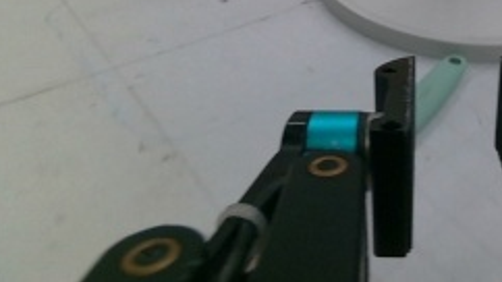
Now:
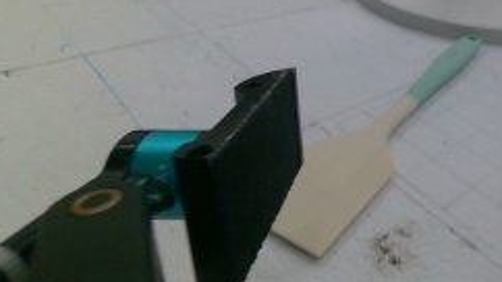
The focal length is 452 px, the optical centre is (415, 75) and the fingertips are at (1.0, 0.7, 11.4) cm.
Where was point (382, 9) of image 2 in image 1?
[348, 17]
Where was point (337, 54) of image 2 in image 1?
[280, 97]
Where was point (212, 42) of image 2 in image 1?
[126, 86]
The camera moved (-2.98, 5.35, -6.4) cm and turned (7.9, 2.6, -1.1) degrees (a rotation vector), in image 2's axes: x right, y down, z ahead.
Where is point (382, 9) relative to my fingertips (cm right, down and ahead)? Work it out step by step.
In image 1: (348, 17)
Lens distortion: small
Without the rotation = (348, 17) rotated by (-7.9, -2.6, 1.1) degrees = (328, 78)
Shift in y = 78 - 9 = 69 px
Pixels from centre = 78 - 75 = 3 px
Depth = (focal length * move down - pixels from centre * move ahead) / shift = (452 * 5.35 - 3 * (-6.4)) / 69 = (2418.2 - (-19.2)) / 69 = 2437.4 / 69 = 35.3 cm
Right of the camera = (x - centre x) * depth / focal length = (382 - 415) * 35.3 / 452 = -2.6 cm
Down from the camera = (y - centre y) * depth / focal length = (9 - 75) * 35.3 / 452 = -5.2 cm
From the fingertips = (right, down, depth) - fingertips = (-2.6, -5.2, 35.3) - (1.0, 0.7, 11.4) = (-3.6, -5.9, 23.9) cm
Between the fingers? no
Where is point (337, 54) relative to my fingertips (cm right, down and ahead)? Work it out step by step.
In image 1: (280, 97)
Lens distortion: small
Without the rotation = (280, 97) rotated by (-7.9, -2.6, 1.1) degrees = (254, 158)
Shift in y = 158 - 54 = 104 px
Pixels from centre = 158 - 75 = 83 px
Depth = (focal length * move down - pixels from centre * move ahead) / shift = (452 * 5.35 - 83 * (-6.4)) / 104 = (2418.2 - (-531.2)) / 104 = 2949.4 / 104 = 28.4 cm
Right of the camera = (x - centre x) * depth / focal length = (337 - 415) * 28.4 / 452 = -4.9 cm
Down from the camera = (y - centre y) * depth / focal length = (54 - 75) * 28.4 / 452 = -1.3 cm
From the fingertips = (right, down, depth) - fingertips = (-4.9, -1.3, 28.4) - (1.0, 0.7, 11.4) = (-5.9, -2.0, 17.0) cm
Between the fingers? no
